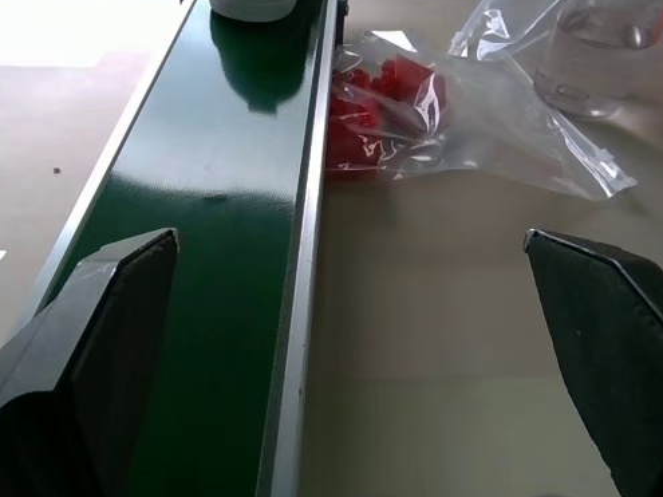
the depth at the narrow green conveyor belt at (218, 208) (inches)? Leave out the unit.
7.5
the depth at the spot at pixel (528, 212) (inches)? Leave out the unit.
11.6
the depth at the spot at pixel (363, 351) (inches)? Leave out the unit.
9.1
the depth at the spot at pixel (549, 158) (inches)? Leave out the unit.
12.7
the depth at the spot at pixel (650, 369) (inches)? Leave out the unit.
2.8
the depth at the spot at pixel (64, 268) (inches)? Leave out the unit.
6.7
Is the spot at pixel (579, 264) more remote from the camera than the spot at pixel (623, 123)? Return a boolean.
false
